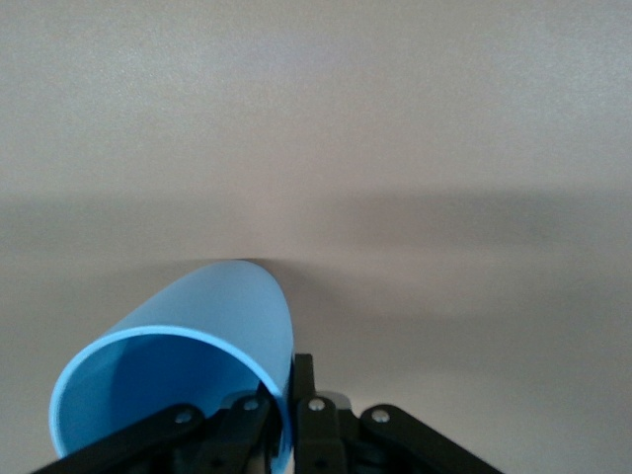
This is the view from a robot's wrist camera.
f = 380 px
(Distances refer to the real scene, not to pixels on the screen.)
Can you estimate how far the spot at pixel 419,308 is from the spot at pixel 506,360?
64 mm

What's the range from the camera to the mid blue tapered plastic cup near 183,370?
189 mm

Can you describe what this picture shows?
A light blue cup is gripped on one side by a black robotic gripper, in front of a plain grey surface with soft shadows on it.

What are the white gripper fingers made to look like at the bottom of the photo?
The gripper fingers are black, not white, with silver-coloured screws.

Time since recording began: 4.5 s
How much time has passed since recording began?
4.5 seconds have passed since recording began.

